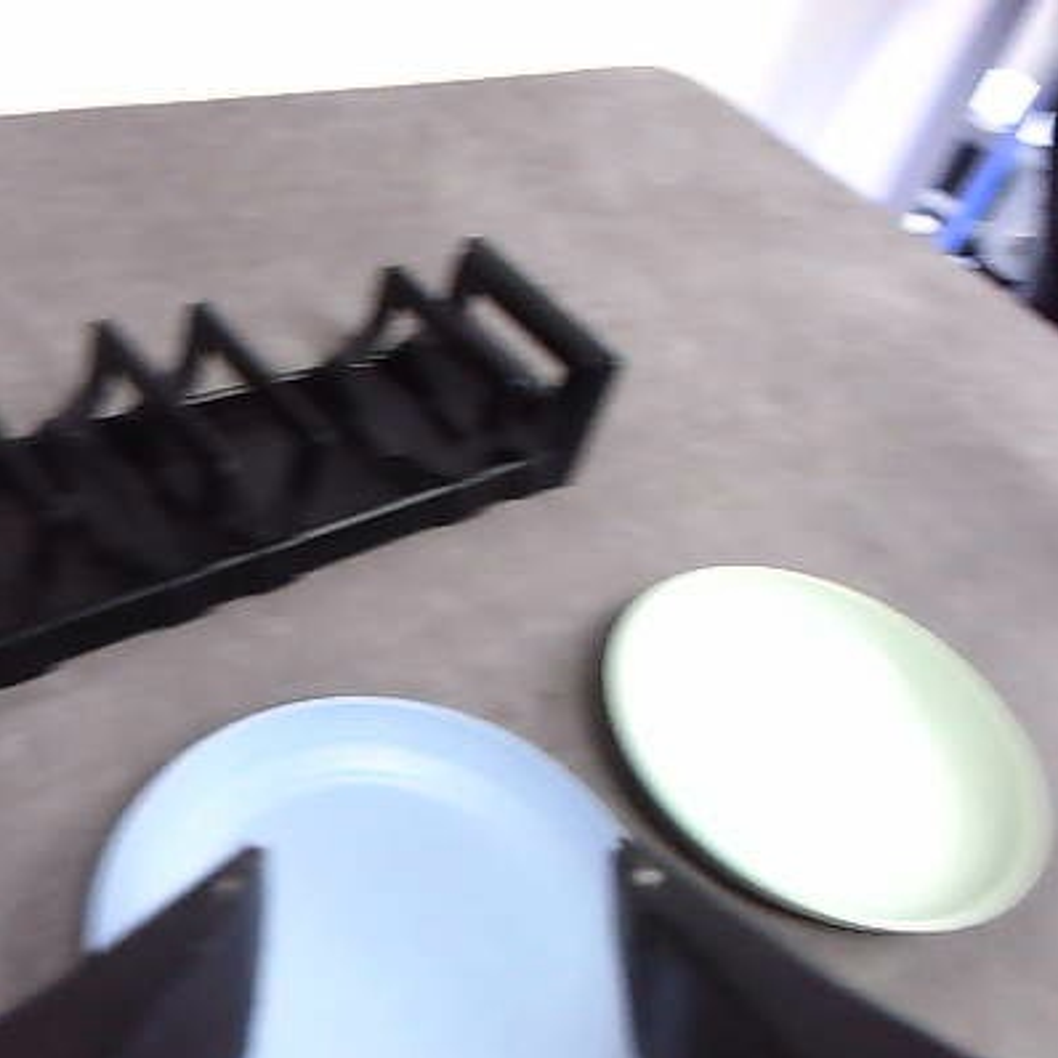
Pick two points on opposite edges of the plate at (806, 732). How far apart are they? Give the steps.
Real size ≈ 20.8 cm
Edge pixels: (617, 619), (1034, 880)
Size in the image = √((1034 − 617)² + (880 − 619)²) = 492 px
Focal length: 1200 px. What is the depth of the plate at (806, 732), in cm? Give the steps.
Depth = focal length × real size ÷ size in the image = 1200 × 20.8 ÷ 492 = 50.7 cm
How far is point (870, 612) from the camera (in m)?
0.612
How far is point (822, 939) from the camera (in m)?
0.483
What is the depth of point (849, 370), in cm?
80.5
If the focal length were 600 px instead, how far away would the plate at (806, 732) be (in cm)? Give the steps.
Depth = focal length × real size ÷ size in the image = 600 × 20.8 ÷ 492 = 25.4 cm
